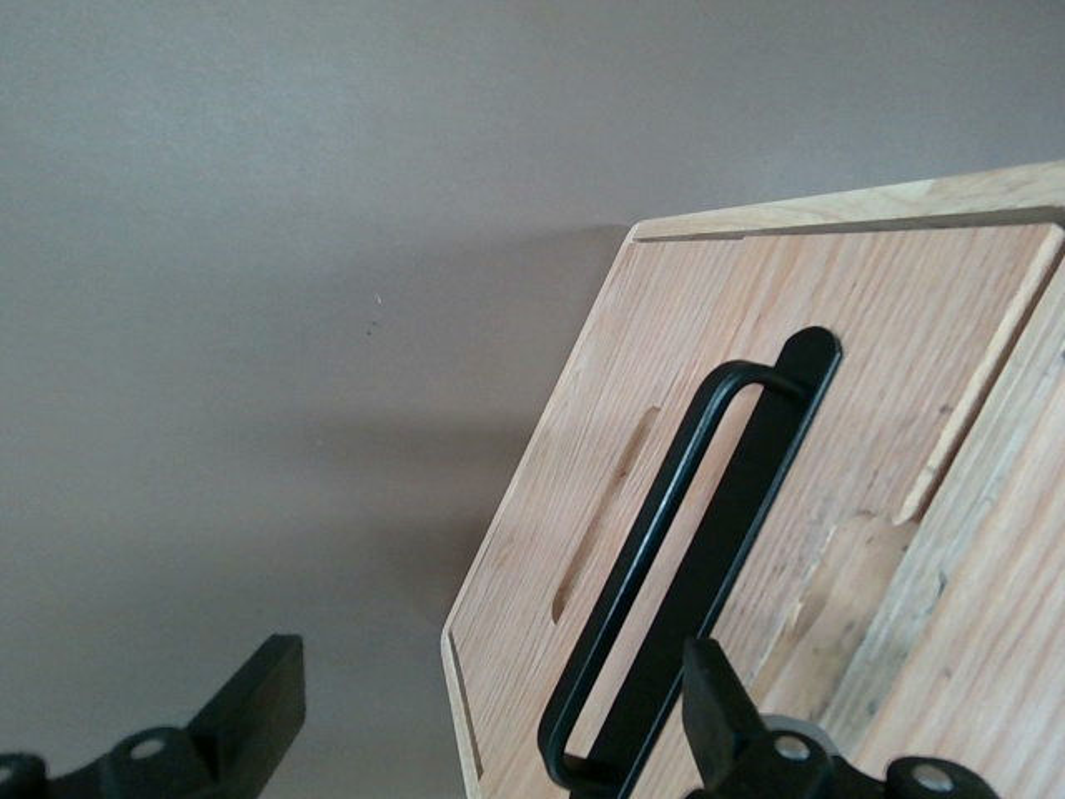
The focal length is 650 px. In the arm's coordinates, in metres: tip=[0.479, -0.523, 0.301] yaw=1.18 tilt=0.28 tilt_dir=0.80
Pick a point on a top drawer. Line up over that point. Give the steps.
Top drawer: at (866, 318)
Where the gripper would land: (403, 375)
Gap right in the image: about 0.137 m
Gap up in the image: about 0.065 m
Image right, in the arm's axes = (cos(yaw), sin(yaw)) = (cos(1.18), sin(1.18)) = (0.381, 0.925)
Image up, in the arm's axes = (-sin(yaw), cos(yaw)) = (-0.925, 0.381)
Move = gap right * image right + gap up * image up = 0.137 * (0.381, 0.925) + 0.065 * (-0.925, 0.381) = (-0.008, 0.151) m
New position = tip + move = (0.479, -0.523) + (-0.008, 0.151) = (0.471, -0.372) m
Distance to move = sqrt((-0.008)^2 + 0.151^2) = 0.151 m
Lined up already (within 0.02 m)? 0.151 >= 0.02, so no
